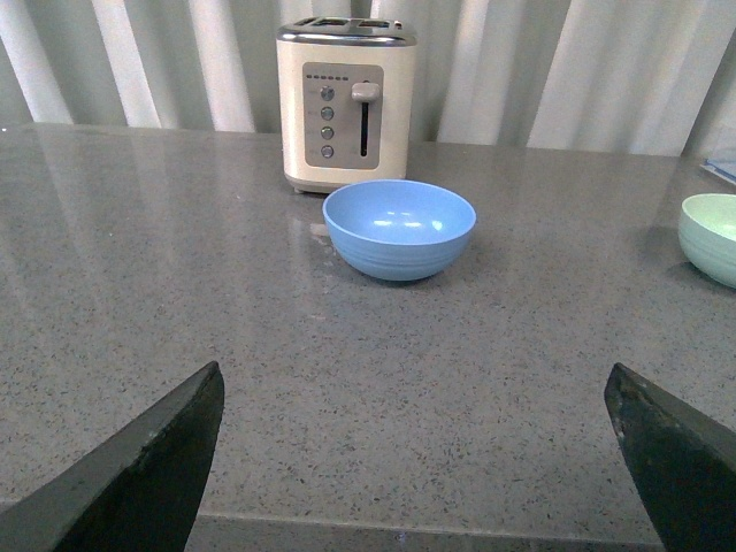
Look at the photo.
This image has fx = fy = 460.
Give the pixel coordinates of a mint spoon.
I can't spot any mint spoon.

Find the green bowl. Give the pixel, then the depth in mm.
(708, 236), 393 mm

